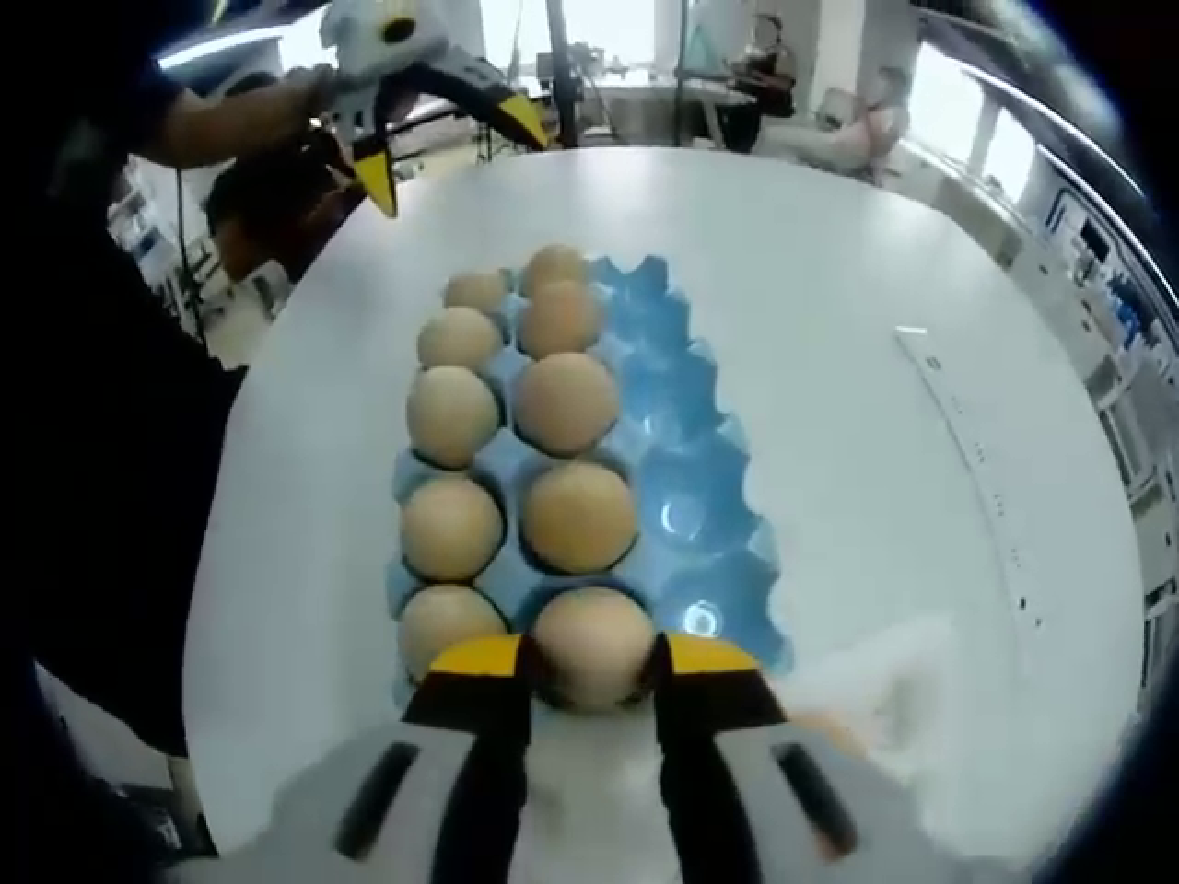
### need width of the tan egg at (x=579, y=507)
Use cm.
About 3.7 centimetres, judging by the image.

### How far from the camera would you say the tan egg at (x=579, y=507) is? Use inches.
I'd say 4.6 inches.

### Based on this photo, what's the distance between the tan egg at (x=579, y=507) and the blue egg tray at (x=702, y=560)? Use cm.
Close to 5.2 centimetres.

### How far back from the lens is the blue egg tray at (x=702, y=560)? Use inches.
Its depth is about 5.3 inches.

